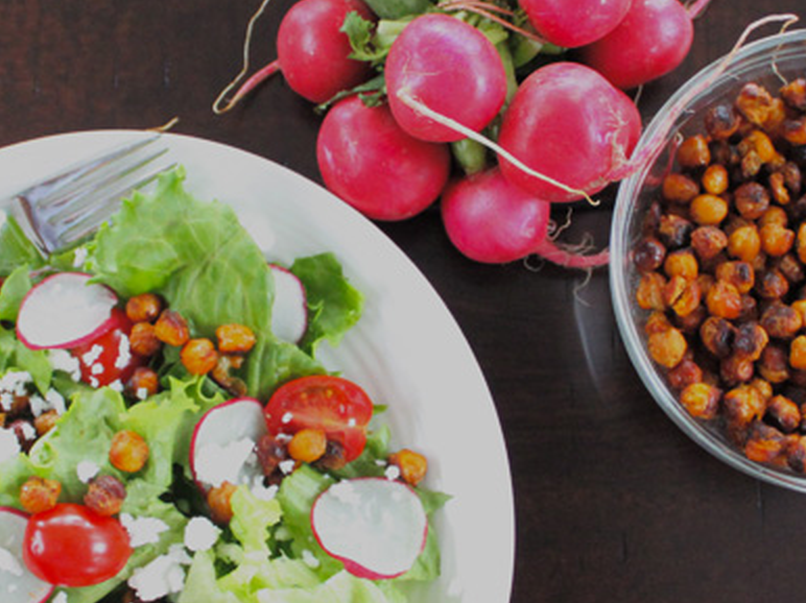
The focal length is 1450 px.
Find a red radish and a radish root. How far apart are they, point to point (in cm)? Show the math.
Red radish: at (660, 28), depth ≈ 41.9 cm
Radish root: at (487, 145), depth ≈ 38.2 cm
Offset across the image ≈ 6.4 cm
Depth offset = 41.9 - 38.2 = 3.7 cm
Straight-line distance = √(offset across the image² + depth offset²) = √(6.4² + 3.7²) = 7.4 cm
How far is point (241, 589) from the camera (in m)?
0.364
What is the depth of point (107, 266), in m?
0.384
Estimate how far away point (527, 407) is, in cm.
43.4
